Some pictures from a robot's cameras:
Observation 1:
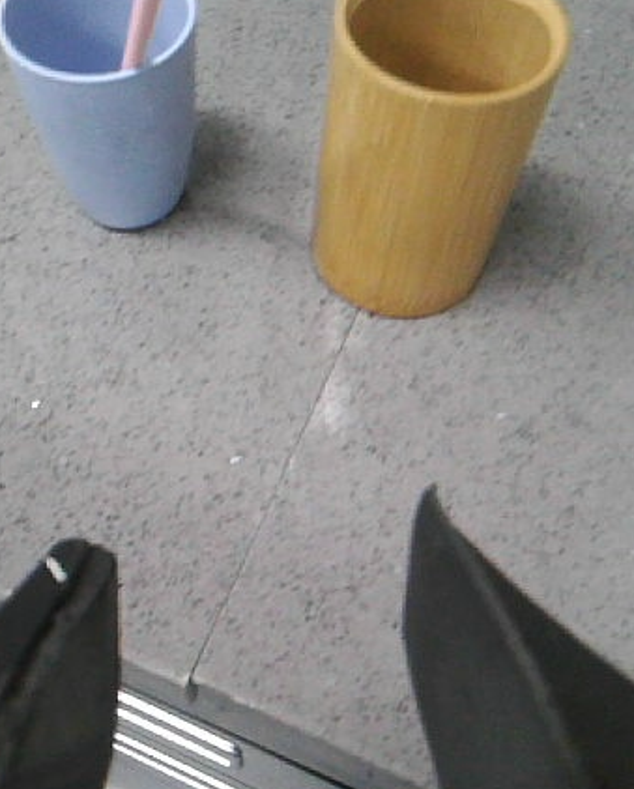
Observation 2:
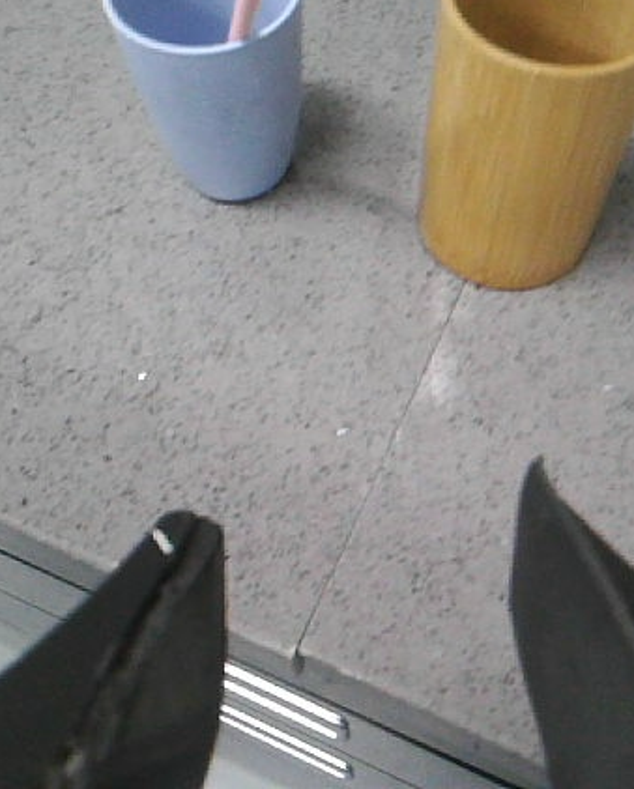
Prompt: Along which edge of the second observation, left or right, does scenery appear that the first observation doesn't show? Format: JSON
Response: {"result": "left"}

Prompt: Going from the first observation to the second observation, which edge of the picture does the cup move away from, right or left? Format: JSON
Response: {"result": "left"}

